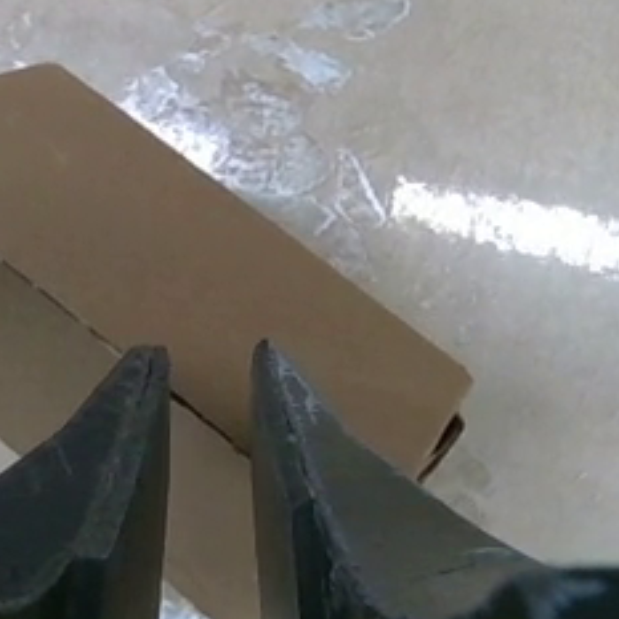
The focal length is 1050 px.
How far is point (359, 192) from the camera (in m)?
0.301
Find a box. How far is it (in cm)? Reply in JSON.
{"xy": [78, 243], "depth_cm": 18.0}
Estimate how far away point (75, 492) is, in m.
0.092
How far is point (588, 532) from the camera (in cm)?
28.2
